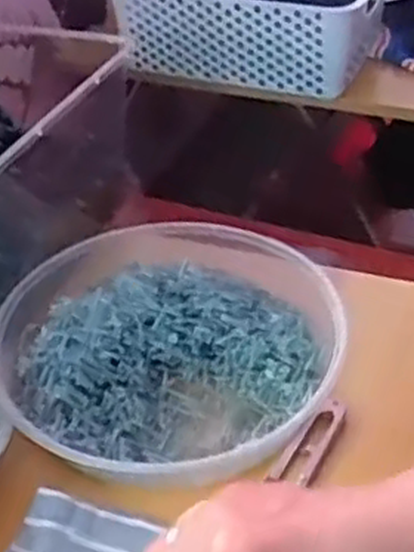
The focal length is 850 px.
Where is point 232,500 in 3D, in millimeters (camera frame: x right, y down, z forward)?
(10, 91, 348)

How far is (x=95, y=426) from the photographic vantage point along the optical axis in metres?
0.519

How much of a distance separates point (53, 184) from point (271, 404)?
269mm

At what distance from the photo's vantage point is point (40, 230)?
65.2 cm

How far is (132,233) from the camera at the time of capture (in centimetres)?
64.6

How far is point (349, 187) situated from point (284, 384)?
923 millimetres

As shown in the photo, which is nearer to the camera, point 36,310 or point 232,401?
point 232,401

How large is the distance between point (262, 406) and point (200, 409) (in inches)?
1.55

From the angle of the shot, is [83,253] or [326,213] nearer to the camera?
[83,253]

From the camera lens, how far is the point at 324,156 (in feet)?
4.444

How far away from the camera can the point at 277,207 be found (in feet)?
4.887

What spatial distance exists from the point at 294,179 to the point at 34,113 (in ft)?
1.621

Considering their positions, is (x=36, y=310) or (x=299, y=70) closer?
(x=36, y=310)

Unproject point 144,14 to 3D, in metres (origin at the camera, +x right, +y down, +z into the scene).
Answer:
(-0.071, -0.297, 0.959)

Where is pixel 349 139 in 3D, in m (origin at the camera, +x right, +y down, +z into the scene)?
(0.219, -0.209, 1.310)

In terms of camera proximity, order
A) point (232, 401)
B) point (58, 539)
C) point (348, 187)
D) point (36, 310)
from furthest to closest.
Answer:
point (348, 187), point (36, 310), point (232, 401), point (58, 539)

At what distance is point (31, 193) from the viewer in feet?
2.177

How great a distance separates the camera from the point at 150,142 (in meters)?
1.386

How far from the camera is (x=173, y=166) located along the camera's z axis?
1.435 meters

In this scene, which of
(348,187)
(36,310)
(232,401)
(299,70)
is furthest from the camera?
(348,187)

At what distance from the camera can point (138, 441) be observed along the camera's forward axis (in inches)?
20.24

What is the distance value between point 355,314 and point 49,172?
0.269 metres

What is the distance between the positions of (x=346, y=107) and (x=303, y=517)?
0.696m
